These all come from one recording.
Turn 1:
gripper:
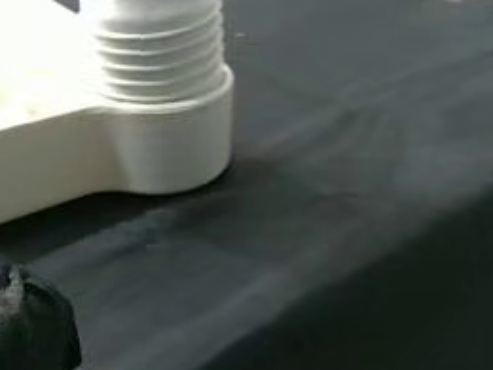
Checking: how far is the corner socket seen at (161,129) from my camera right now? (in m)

Around 0.264 m.

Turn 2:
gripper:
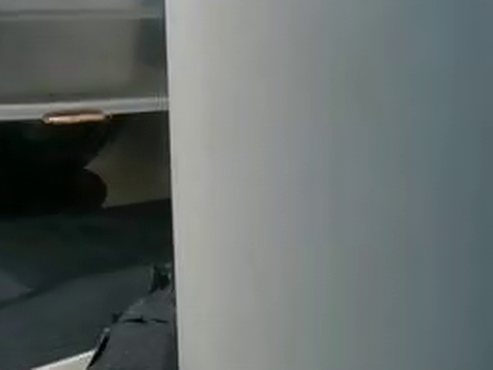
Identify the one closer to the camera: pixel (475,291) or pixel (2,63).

It's pixel (475,291).

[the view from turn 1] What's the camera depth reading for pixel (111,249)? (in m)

Maybe 0.251 m.

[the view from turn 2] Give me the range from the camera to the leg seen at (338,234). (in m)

Maybe 0.062 m.

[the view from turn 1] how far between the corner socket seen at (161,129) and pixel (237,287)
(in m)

About 0.063 m apart.

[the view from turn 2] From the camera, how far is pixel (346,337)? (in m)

0.062 m.

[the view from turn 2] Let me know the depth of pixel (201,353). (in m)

I'd say 0.067 m.

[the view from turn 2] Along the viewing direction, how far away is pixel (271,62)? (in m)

Approximately 0.062 m.

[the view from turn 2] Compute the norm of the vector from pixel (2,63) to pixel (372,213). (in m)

approx 0.778 m

